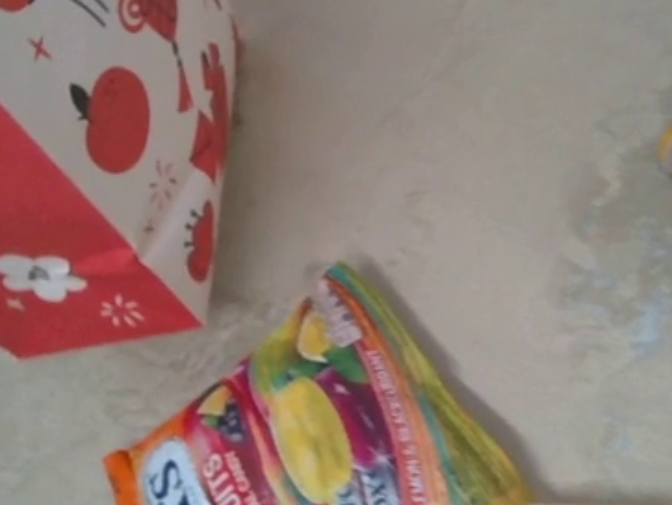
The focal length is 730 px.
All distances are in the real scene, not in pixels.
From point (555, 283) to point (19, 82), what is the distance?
0.712 feet

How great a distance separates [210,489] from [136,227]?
0.116m

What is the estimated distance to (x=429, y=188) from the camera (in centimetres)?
35.5

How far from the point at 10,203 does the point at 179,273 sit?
81mm

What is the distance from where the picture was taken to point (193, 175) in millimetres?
338

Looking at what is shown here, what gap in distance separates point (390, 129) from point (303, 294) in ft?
0.318

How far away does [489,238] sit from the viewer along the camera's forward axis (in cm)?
32.9

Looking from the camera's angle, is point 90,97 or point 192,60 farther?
point 192,60

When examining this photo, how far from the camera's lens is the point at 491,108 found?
0.357 meters

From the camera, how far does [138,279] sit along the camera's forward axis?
1.040 ft

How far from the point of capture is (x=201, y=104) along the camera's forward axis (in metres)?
0.352

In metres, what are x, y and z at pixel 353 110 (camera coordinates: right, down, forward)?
(0.010, -0.076, 0.398)

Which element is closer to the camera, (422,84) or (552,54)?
(552,54)

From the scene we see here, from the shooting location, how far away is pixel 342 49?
16.56 inches

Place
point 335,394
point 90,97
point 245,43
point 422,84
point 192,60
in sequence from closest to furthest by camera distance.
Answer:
point 90,97
point 335,394
point 192,60
point 422,84
point 245,43

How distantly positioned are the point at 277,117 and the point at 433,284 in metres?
0.150

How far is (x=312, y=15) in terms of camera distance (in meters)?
0.444

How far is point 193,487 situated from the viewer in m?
0.318

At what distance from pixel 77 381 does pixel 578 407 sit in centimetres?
27.5

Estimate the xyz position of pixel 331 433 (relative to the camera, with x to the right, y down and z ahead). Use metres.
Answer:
(-0.002, 0.073, 0.290)

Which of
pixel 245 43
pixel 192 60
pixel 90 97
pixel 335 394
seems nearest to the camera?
pixel 90 97

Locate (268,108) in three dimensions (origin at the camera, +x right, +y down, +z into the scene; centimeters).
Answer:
(-3.9, -8.3, 43.0)

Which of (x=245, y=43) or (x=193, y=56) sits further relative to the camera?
(x=245, y=43)
